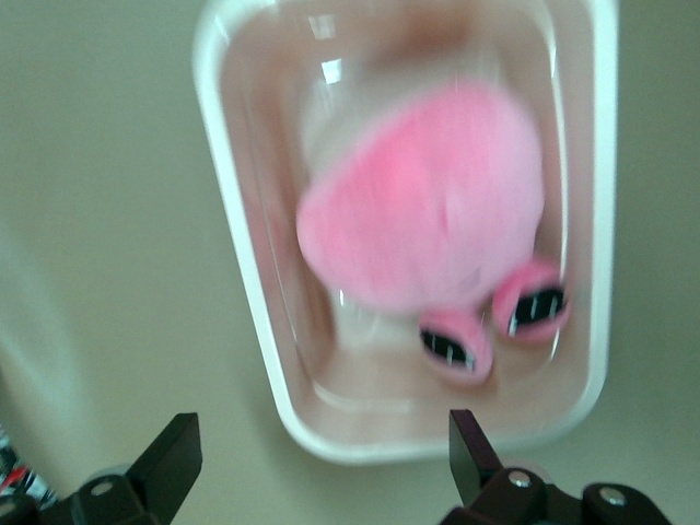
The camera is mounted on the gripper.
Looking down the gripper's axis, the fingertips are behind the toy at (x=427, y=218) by 4.8 in.
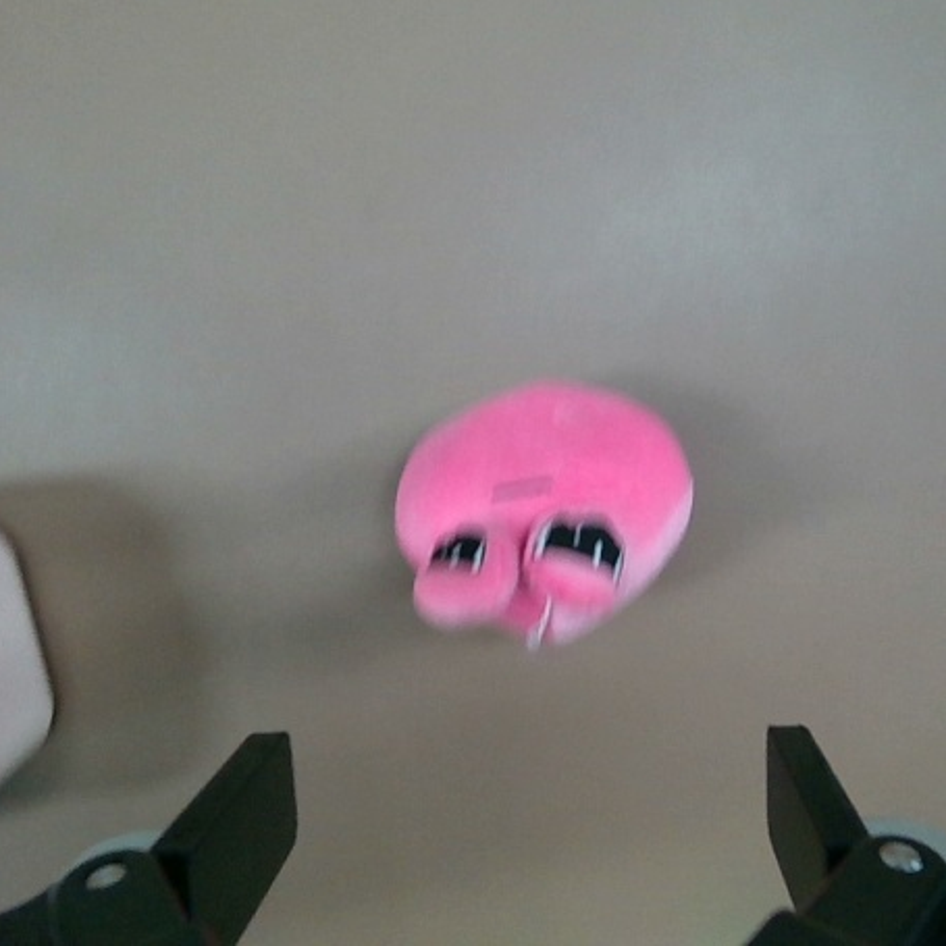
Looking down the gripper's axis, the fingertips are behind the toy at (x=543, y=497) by 11.5 in.
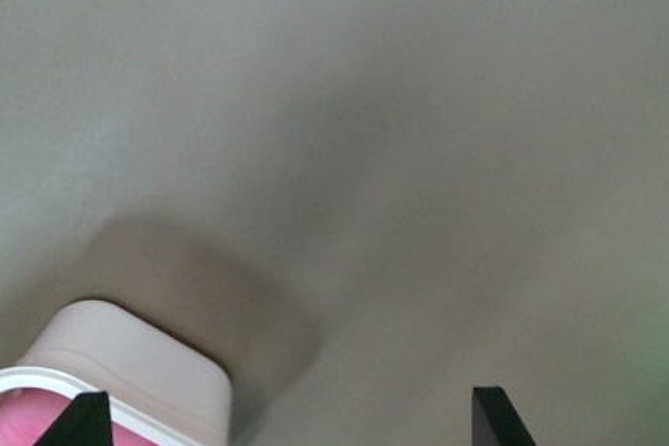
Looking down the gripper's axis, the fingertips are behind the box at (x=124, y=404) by 11.8 in.
